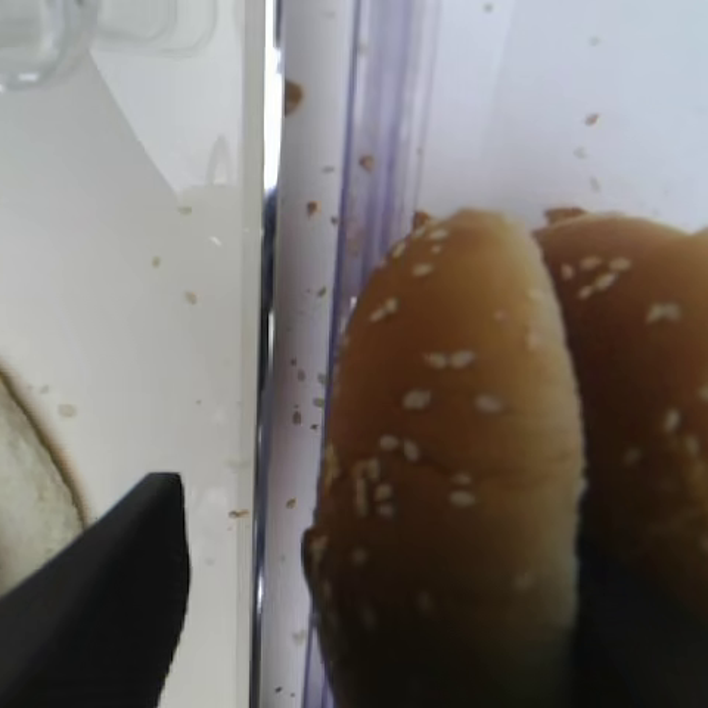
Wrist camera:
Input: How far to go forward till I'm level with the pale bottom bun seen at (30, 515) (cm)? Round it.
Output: 5 cm
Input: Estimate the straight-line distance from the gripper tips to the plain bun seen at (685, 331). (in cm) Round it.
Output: 6 cm
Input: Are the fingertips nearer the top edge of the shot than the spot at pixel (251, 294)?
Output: nope
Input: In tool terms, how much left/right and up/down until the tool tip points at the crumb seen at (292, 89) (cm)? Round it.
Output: left: 1 cm, up: 7 cm
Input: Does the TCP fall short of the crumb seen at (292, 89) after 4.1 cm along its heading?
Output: yep
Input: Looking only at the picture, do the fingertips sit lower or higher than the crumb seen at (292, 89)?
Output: lower
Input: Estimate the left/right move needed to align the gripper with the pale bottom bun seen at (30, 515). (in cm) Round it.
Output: left: 7 cm
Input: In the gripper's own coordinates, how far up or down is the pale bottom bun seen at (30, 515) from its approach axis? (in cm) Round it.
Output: down: 3 cm
